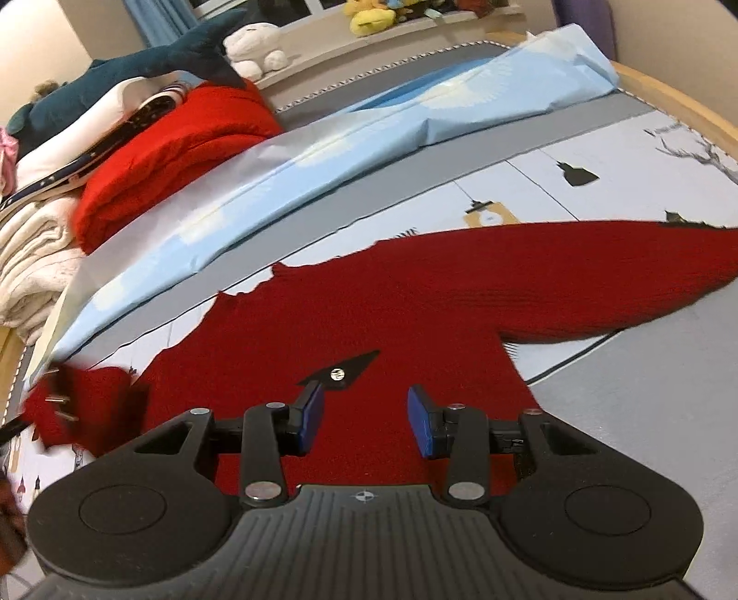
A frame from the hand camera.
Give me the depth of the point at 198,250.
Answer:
24.7 in
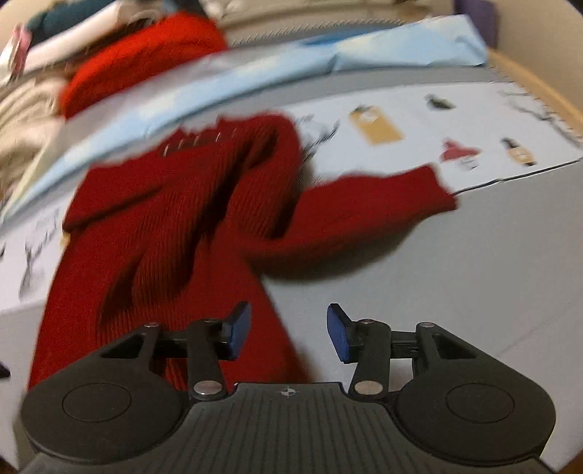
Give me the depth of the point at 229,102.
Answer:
22.6 in
